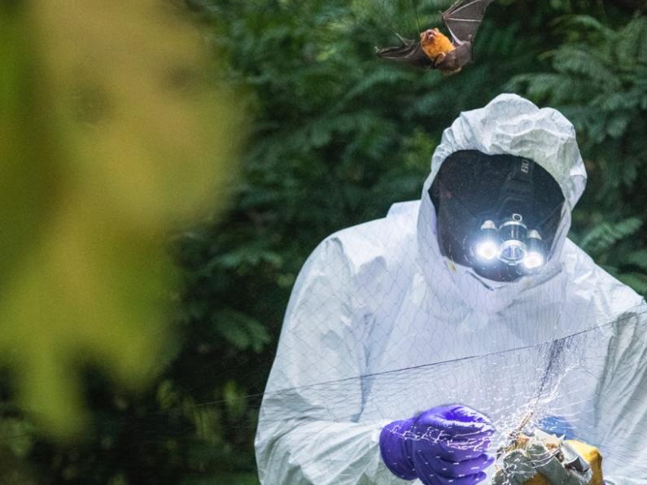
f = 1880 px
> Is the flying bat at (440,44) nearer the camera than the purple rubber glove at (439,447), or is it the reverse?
The purple rubber glove
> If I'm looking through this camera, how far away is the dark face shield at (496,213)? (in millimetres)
Approx. 2762mm
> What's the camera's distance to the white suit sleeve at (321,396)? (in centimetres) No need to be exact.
Approx. 264cm
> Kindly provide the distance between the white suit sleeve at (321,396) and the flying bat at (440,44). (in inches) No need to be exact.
Approx. 26in
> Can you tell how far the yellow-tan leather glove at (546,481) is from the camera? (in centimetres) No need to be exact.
Approx. 248cm
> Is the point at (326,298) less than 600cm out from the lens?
Yes
